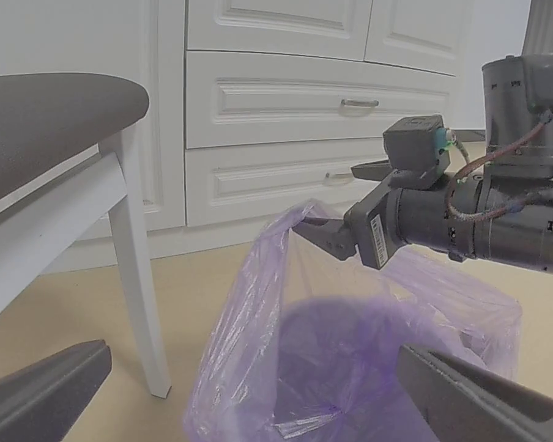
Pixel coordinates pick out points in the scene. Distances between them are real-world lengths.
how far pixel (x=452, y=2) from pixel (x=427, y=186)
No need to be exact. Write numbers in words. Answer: seventy-nine centimetres
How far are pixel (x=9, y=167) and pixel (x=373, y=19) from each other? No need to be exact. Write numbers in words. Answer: seventy-three centimetres
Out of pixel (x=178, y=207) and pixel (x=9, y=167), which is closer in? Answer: pixel (x=9, y=167)
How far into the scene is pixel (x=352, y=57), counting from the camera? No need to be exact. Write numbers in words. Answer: sixty-three centimetres
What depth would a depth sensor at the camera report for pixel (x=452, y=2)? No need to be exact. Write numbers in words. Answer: sixty-six centimetres
